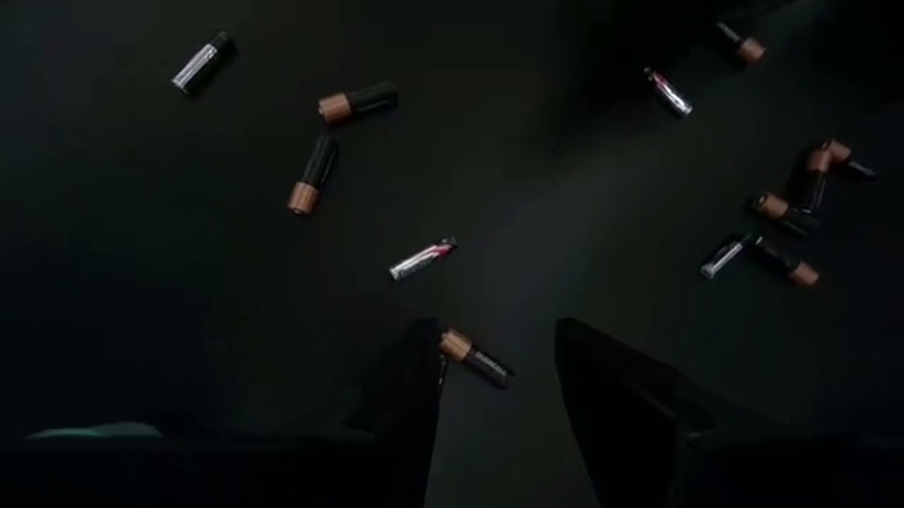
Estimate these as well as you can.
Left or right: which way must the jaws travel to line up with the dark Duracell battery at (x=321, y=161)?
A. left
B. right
A

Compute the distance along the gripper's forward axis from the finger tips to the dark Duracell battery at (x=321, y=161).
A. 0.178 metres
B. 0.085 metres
A

